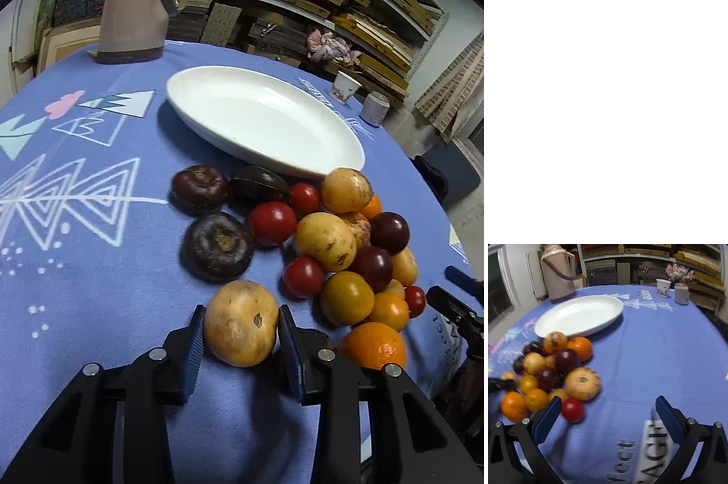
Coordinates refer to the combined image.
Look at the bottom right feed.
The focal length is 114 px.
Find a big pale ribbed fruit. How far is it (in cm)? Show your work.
Position in the image: (582, 383)
Edges: (565, 389), (599, 377)
Span in pixels = √((599 − 565)² + (389 − 377)²) = 36 px
Actual span ≈ 4.7 cm
Distance = focal length × actual span ÷ span in pixels = 114 × 4.7 ÷ 36 = 14.9 cm
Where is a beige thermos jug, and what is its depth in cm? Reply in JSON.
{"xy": [559, 275], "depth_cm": 38.5}
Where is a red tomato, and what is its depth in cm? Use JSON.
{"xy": [572, 410], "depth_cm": 11.6}
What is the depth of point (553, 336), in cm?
16.5
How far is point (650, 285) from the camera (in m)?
1.063
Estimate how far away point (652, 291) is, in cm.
48.8
